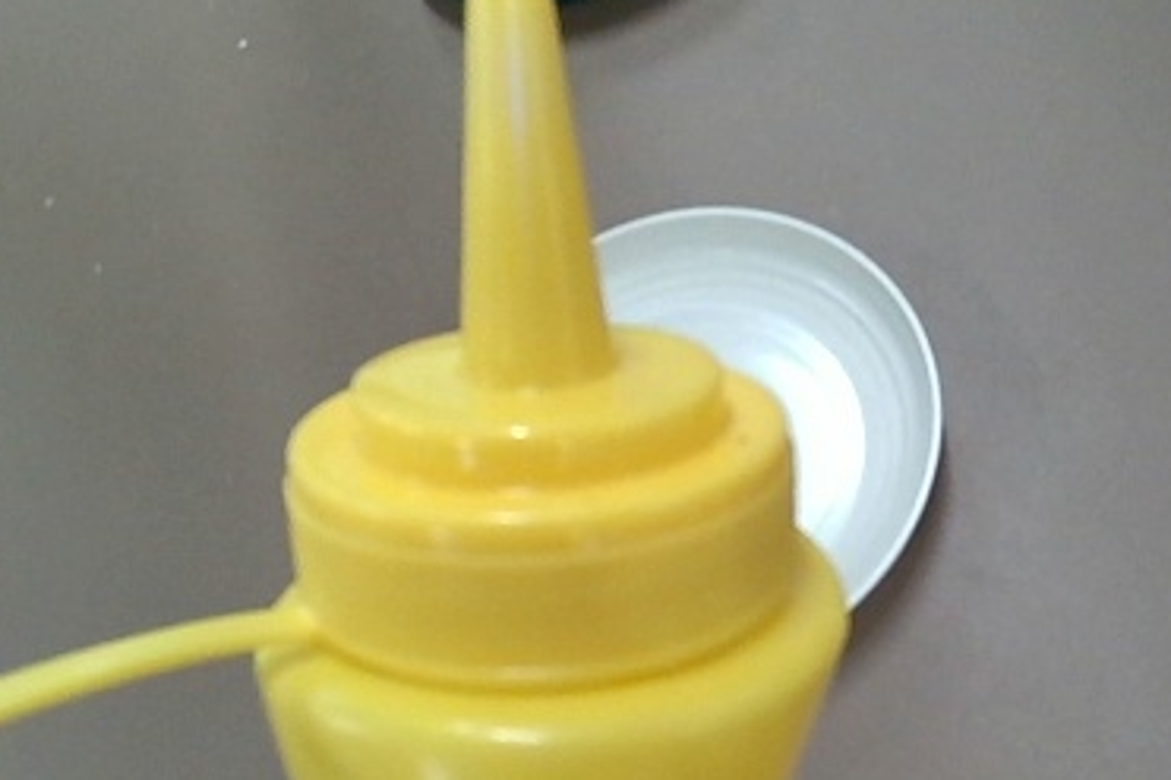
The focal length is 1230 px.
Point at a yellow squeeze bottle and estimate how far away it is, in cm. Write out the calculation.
Pixel: (547, 699)
Edge pixels: (295, 559), (805, 725)
Span in the image = sqrt((805 - 295)^2 + (725 - 559)^2) = 536 px
Actual span: about 3.7 cm
Distance = focal length * actual span / span in the image = 1230 * 3.7 / 536 = 8.5 cm
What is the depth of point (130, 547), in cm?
53.6
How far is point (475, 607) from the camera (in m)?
0.076
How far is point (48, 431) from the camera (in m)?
0.571
